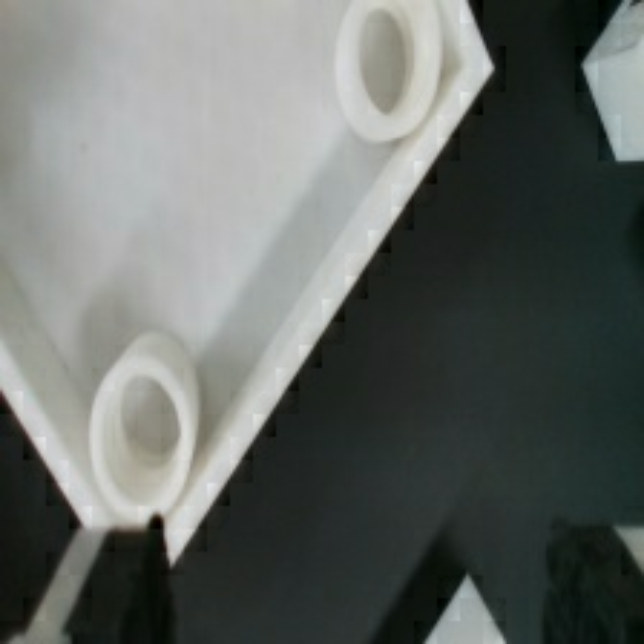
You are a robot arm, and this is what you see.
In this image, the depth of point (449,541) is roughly 208 mm.
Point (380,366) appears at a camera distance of 195 mm.
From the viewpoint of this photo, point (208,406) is 184 mm away.
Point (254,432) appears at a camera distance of 166 mm.
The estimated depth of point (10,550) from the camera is 176 mm.
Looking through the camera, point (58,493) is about 178 mm away.
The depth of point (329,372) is 192 mm.
